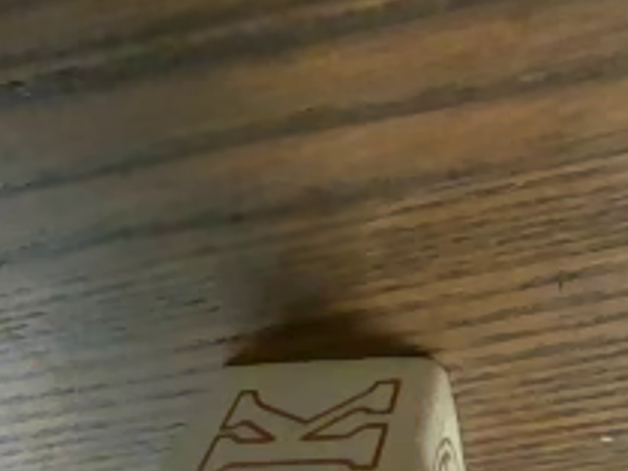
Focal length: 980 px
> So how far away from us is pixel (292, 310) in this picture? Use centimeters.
12.2 centimeters
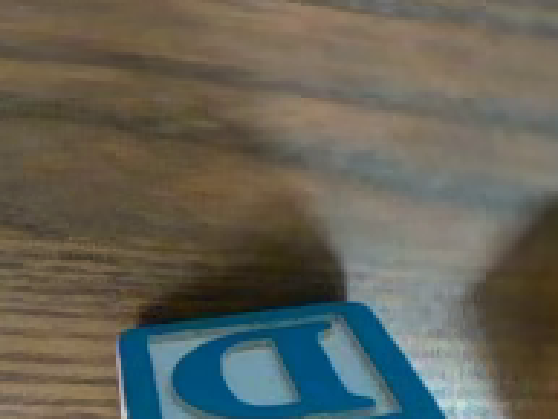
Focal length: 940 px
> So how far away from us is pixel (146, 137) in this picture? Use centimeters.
10.5 centimeters
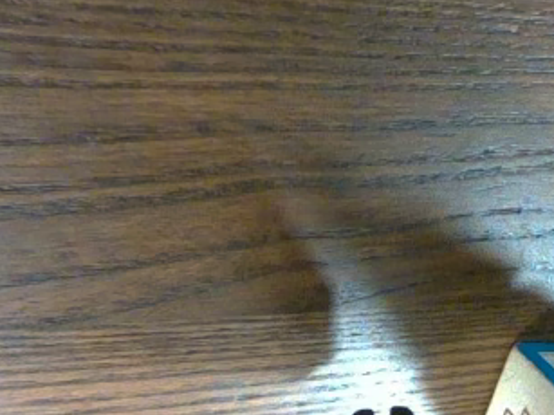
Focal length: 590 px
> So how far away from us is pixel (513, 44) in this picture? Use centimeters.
9.2 centimeters
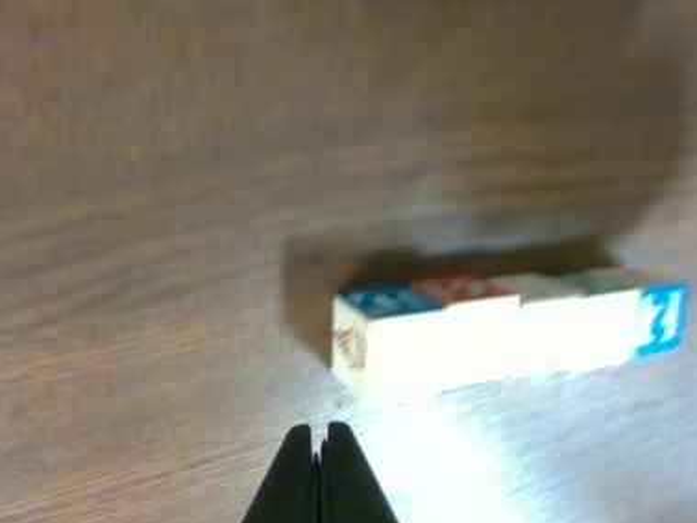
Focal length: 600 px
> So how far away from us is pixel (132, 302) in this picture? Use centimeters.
18.8 centimeters
